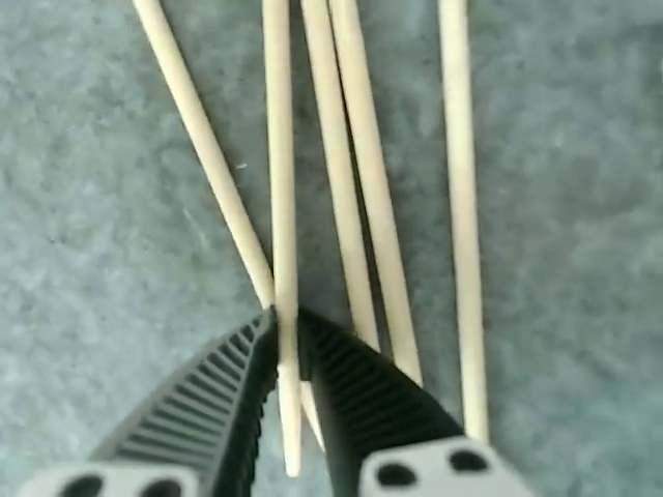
Assess if the spot at pixel x=435, y=121 is at a larger distance from the camera than the spot at pixel x=137, y=292. No
I want to know how far the spot at pixel x=435, y=121 is from the spot at pixel x=357, y=286. Use a full sentence. The estimated distance from the spot at pixel x=357, y=286 to the spot at pixel x=435, y=121 is 4.8 centimeters.
i need the depth for the spot at pixel x=357, y=286
Use a full sentence. The spot at pixel x=357, y=286 has a depth from the camera of 13.0 centimeters.
Quick one: depth of the spot at pixel x=203, y=329? Use a full sentence. The picture puts the spot at pixel x=203, y=329 at a depth of 14.5 centimeters.
